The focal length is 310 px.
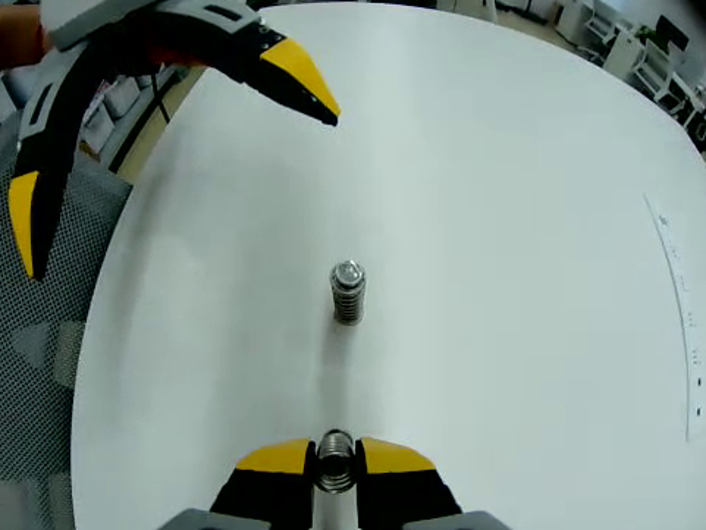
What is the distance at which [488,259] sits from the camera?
0.670 ft

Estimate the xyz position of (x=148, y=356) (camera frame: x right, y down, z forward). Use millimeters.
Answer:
(-138, 59, 169)

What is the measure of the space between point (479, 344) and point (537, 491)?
112mm

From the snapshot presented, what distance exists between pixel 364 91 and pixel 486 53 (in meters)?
0.256

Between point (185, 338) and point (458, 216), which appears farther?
point (458, 216)

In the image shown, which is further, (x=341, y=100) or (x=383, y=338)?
(x=341, y=100)

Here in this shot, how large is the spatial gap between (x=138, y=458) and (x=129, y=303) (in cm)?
11.4

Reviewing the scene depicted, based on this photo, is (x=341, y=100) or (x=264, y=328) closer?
(x=264, y=328)

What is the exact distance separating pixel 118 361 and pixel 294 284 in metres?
0.143

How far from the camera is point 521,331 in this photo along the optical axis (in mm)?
181

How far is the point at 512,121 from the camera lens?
28.1 cm

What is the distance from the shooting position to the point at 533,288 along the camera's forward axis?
195mm

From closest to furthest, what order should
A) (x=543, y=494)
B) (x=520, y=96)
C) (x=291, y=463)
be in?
1. (x=291, y=463)
2. (x=543, y=494)
3. (x=520, y=96)

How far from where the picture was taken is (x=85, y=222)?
209mm

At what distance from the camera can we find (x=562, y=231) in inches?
8.60

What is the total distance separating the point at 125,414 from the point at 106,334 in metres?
0.065

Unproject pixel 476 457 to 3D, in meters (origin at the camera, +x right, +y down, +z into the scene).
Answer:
(0.075, 0.111, 0.147)

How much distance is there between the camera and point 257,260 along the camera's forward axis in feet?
0.660

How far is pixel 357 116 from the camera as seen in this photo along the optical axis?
0.268 metres

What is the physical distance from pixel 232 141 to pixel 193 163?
0.137ft

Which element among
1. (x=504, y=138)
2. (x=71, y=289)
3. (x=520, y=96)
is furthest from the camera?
(x=520, y=96)

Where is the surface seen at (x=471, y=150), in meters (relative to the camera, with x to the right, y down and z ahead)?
(0.108, -0.105, 0.253)

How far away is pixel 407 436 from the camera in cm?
15.4
